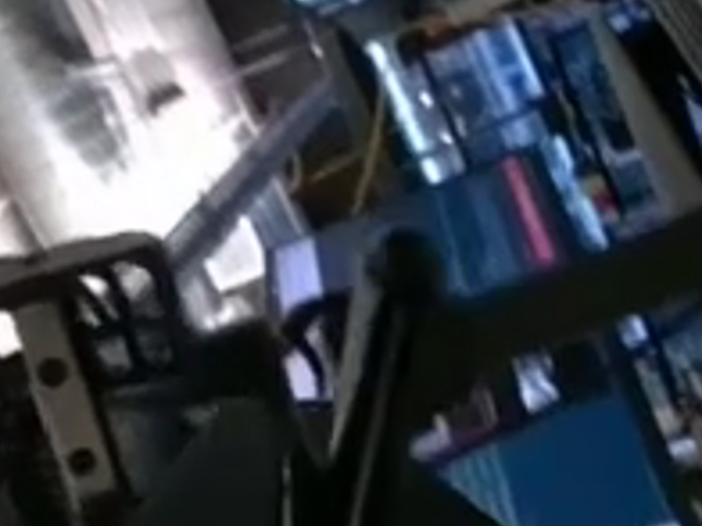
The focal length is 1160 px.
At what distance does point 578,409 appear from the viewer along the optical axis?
1.30m

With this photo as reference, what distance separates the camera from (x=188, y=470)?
0.289 feet

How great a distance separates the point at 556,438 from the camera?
128.5cm

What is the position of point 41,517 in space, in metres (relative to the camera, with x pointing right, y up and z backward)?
(-0.065, -0.053, -0.237)

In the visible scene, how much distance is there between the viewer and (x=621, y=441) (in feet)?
4.13

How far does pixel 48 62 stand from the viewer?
434.0cm

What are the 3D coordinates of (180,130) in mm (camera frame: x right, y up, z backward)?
(-732, 562, -4870)

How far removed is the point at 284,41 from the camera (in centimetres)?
490.6

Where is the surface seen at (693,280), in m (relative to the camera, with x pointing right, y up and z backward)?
(0.154, -0.008, -0.566)

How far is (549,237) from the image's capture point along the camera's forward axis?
57.96 inches

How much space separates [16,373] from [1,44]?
4.18 metres

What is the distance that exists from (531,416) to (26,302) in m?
1.14

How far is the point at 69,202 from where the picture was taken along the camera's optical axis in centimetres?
433.4

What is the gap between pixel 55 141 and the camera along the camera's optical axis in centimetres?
430.8
